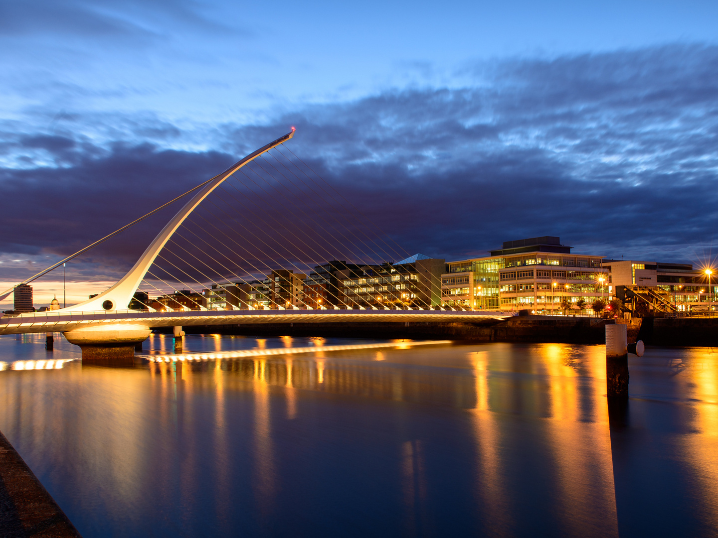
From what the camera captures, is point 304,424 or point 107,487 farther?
point 304,424

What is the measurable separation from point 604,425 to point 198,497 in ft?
32.0

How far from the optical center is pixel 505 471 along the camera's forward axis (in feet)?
31.5

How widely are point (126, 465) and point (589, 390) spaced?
599 inches

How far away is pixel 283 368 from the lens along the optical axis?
99.8 feet

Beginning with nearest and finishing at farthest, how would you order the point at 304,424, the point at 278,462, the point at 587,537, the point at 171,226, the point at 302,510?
the point at 587,537, the point at 302,510, the point at 278,462, the point at 304,424, the point at 171,226

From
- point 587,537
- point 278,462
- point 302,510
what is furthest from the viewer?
point 278,462

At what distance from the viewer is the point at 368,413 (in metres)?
15.9

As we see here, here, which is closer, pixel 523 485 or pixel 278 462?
pixel 523 485

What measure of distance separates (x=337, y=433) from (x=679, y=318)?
35.2 metres

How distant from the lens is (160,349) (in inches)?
2109

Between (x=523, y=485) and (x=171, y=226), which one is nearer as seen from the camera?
(x=523, y=485)

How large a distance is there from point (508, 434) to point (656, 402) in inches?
263

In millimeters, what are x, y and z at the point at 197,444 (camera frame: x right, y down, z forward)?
(-3583, 3916, 12469)

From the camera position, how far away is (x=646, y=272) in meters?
73.5

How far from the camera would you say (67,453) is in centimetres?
1193

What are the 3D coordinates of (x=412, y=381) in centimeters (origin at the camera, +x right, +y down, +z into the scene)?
(234, 493, 2371)

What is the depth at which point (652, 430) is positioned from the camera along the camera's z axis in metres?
12.5

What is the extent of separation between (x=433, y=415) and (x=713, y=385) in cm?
1178

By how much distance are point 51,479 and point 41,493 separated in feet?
13.7

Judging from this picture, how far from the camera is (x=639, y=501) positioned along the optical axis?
7.90 meters

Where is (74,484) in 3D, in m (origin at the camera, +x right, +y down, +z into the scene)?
(-4.80, 3.65, 9.60)

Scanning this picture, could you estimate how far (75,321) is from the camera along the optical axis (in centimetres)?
3096
